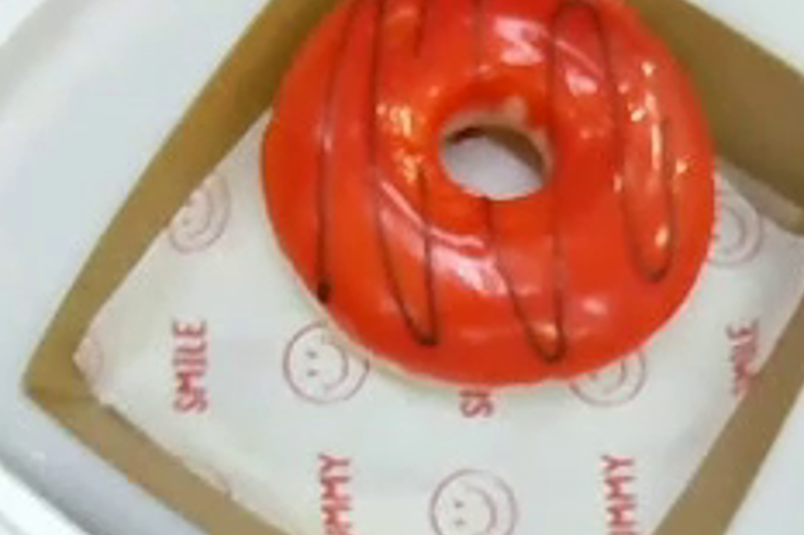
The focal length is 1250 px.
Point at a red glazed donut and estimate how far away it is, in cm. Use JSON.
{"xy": [471, 288], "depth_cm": 23.3}
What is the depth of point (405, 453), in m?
0.258
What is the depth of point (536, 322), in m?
0.236
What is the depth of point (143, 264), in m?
0.254
